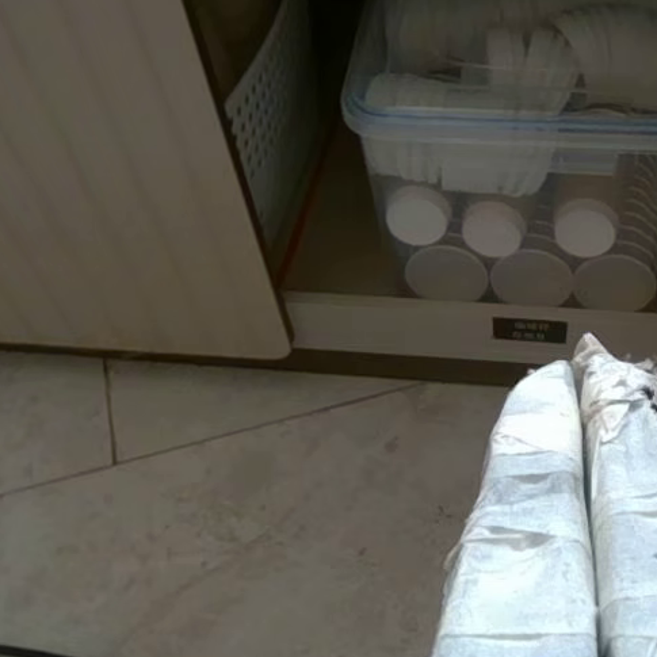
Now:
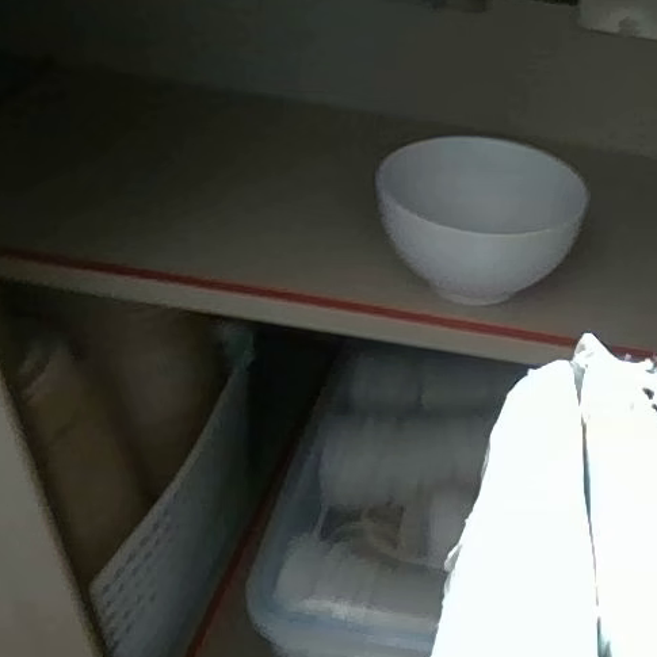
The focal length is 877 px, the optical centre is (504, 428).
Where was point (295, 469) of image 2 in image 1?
[365, 21]
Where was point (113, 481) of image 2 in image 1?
[214, 38]
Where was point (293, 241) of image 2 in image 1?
out of view
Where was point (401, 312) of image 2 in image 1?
out of view
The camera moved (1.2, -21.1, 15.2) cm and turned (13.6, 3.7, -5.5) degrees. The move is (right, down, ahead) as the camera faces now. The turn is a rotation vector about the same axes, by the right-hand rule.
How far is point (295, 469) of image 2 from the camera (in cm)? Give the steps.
Same point in image 1: (365, 21)
Lens distortion: small
Corrected for the turn = (365, 21) rotated by (-13.6, -3.7, 5.5) degrees = (347, 237)
Shift in y = 237 - 469 = -232 px
Pixels from centre = 237 - 428 = -191 px
Depth = (focal length × move down - pixels from centre × move ahead) / shift = (877 × (-21.1) - (-191) × 15.2) / (-232) = (-18504.7 - (-2903.2)) / (-232) = -15601.5 / (-232) = 67.2 cm
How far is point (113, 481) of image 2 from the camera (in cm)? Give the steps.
Same point in image 1: (214, 38)
Lens distortion: small
Corrected for the turn = (214, 38) rotated by (-13.6, -3.7, 5.5) degrees = (202, 235)
Shift in y = 235 - 481 = -246 px
Pixels from centre = 235 - 428 = -193 px
Depth = (focal length × move down - pixels from centre × move ahead) / shift = (877 × (-21.1) - (-193) × 15.2) / (-246) = (-18504.7 - (-2933.6)) / (-246) = -15571.1 / (-246) = 63.3 cm
